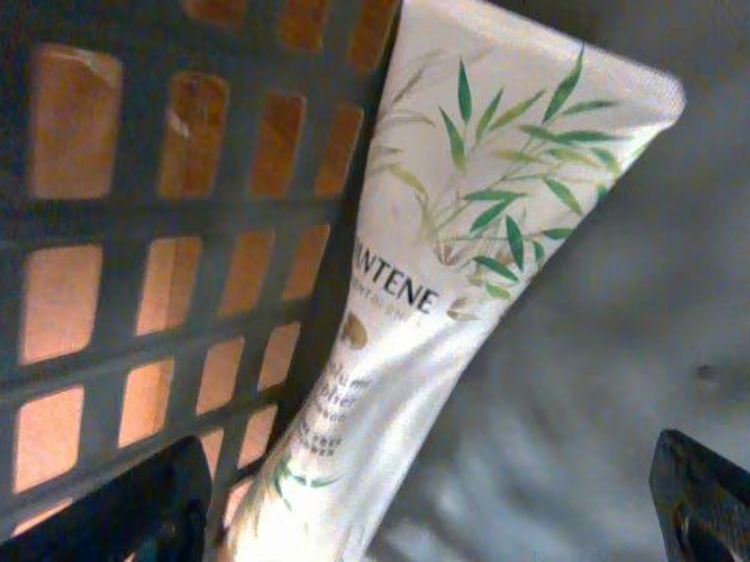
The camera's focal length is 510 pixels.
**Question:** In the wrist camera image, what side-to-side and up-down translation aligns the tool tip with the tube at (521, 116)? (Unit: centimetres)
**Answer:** 2.0 centimeters right / 5.6 centimeters up

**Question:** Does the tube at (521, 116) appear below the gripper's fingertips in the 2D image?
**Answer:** No

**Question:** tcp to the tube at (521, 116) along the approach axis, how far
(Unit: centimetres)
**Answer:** About 4.4 centimeters

